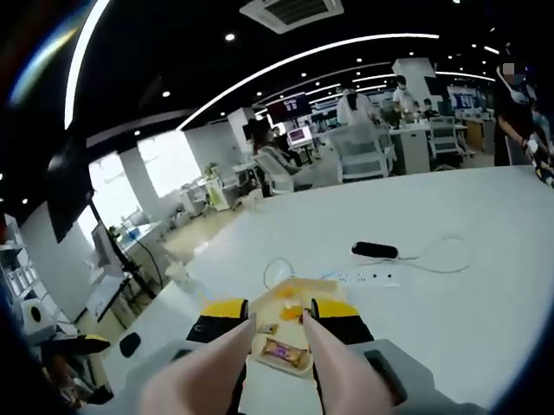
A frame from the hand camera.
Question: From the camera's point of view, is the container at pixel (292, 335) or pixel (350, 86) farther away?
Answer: That's pixel (350, 86).

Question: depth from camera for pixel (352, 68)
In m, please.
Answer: Its depth is about 3.649 meters.

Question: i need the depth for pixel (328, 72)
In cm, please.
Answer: Close to 393.9 centimeters.

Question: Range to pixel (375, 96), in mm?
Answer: Pixel (375, 96) sits about 4257 millimeters away.

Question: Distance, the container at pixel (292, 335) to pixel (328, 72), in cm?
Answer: Best guess: 580.9 centimeters.

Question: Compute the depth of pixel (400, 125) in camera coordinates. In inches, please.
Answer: It's 83.4 inches away.

